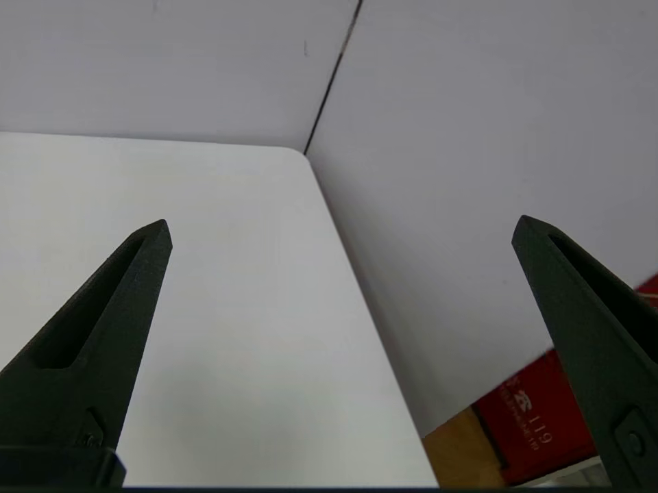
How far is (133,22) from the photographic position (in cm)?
43.9

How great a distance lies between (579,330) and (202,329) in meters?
0.36

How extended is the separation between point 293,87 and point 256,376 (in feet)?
1.16

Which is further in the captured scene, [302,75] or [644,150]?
[302,75]

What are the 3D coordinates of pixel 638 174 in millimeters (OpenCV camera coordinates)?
(213, -49, 317)

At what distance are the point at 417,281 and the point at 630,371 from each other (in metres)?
0.44

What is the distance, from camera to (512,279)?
416 millimetres

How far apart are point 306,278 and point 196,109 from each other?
24.9 centimetres

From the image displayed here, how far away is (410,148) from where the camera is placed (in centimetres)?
48.6

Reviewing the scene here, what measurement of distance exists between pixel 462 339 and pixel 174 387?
29.5 centimetres

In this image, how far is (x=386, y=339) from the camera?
593 millimetres

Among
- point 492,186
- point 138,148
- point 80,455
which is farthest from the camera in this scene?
point 138,148

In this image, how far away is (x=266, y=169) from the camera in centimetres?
58.5

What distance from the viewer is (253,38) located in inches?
19.39

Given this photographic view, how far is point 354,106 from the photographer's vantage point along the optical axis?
1.796 feet

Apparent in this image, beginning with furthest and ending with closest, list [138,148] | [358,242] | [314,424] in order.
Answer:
[358,242] → [138,148] → [314,424]

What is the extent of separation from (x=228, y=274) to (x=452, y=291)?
0.776 feet

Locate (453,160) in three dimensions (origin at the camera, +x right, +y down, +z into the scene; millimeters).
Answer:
(121, -84, 443)

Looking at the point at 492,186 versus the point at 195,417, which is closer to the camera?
the point at 195,417

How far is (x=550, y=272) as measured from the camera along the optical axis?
4.23 inches

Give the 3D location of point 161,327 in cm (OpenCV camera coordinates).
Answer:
(-15.2, 7.3, 39.6)

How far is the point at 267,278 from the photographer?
0.47 m
